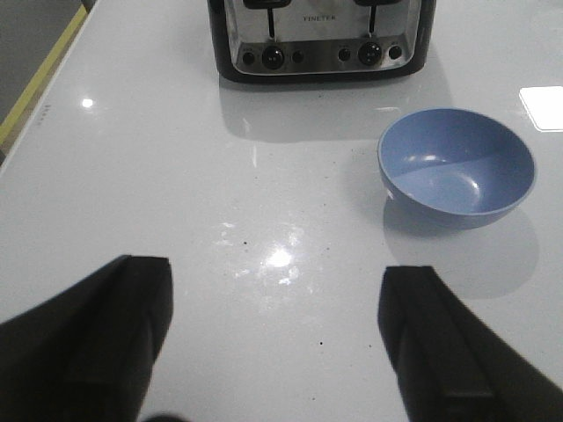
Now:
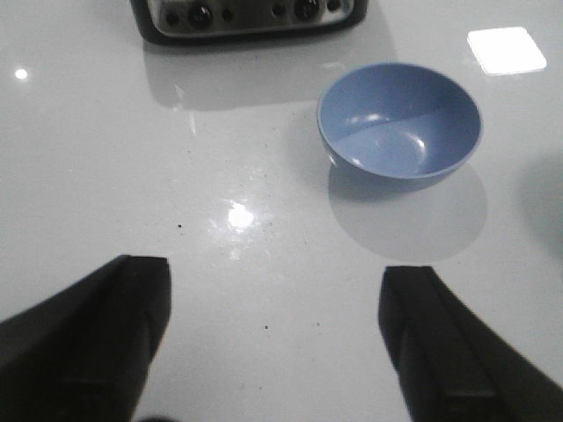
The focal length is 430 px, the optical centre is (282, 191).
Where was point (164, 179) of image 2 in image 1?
[232, 201]
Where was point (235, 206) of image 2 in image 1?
[295, 229]
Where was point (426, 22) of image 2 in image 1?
[482, 74]
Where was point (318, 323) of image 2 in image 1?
[369, 345]
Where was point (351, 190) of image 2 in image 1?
[405, 224]
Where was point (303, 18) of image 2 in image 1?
[367, 64]
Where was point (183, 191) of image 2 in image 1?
[249, 212]
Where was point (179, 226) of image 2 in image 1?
[245, 243]
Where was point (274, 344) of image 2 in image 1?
[327, 360]
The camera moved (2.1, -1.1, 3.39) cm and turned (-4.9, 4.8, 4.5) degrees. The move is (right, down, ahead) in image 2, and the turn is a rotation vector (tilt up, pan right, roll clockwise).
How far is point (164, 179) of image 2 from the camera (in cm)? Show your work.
In image 1: (232, 201)
Lens distortion: small
With the camera's turn undone = (232, 201) rotated by (4.9, -4.8, -4.5) degrees = (194, 169)
Disparity in x = 194 − 164 = 30 px
Pixels from centre = 194 − 282 = -88 px
Depth = (focal length × move right − pixels from centre × move ahead) / disparity = (430 × 2.1 − (-88) × 3.39) / 30 = (903 − (-298.32)) / 30 = 1201.32 / 30 = 40.0 cm
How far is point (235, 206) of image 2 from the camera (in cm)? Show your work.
In image 1: (295, 229)
Lens distortion: small
With the camera's turn undone = (295, 229) rotated by (4.9, -4.8, -4.5) degrees = (260, 192)
Disparity in x = 260 − 235 = 25 px
Pixels from centre = 260 − 282 = -22 px
Depth = (focal length × move right − pixels from centre × move ahead) / disparity = (430 × 2.1 − (-22) × 3.39) / 25 = (903 − (-74.58)) / 25 = 977.58 / 25 = 39.1 cm
